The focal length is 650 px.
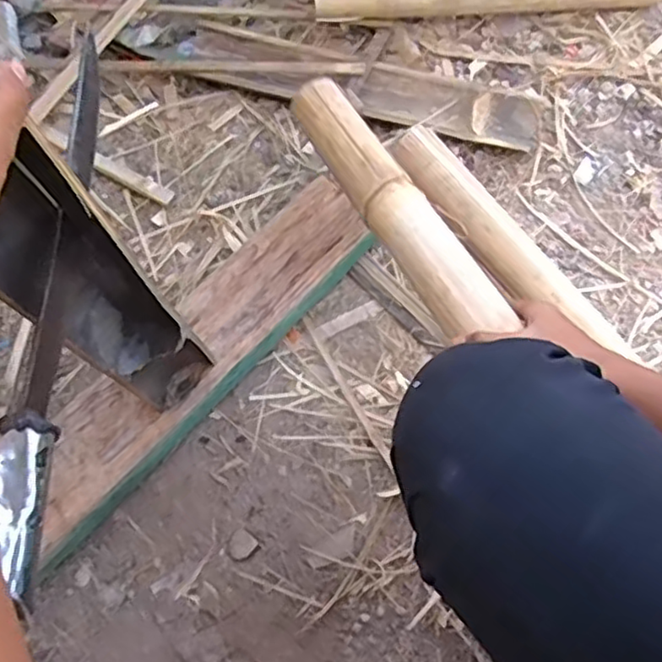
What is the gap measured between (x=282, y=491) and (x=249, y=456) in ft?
0.193

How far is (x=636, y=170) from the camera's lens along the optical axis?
887 millimetres

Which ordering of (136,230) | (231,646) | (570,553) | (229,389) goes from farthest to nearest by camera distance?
(136,230) > (229,389) > (231,646) > (570,553)

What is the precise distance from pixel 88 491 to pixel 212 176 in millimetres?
447

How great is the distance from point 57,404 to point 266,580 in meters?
0.331

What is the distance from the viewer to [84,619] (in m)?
0.733

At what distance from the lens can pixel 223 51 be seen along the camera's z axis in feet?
3.259

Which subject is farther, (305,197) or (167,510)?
(305,197)

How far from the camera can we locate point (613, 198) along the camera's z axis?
882 mm

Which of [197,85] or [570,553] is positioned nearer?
[570,553]

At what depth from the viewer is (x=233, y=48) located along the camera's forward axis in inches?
39.02

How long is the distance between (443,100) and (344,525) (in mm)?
611

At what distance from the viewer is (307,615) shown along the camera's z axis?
711 mm

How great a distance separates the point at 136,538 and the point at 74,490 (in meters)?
0.093

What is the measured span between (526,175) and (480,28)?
27.2cm

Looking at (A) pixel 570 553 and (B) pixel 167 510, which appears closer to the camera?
(A) pixel 570 553

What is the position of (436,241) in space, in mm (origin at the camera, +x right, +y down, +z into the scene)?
(103, -85, 619)

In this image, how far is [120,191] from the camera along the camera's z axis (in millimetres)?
928

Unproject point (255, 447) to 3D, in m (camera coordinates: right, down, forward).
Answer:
(-0.089, 0.141, 0.789)

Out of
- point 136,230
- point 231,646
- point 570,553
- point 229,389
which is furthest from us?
point 136,230

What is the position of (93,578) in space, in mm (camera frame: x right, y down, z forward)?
(-264, 278, 747)

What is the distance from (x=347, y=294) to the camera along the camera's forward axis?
85.0cm

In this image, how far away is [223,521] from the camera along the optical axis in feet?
2.489
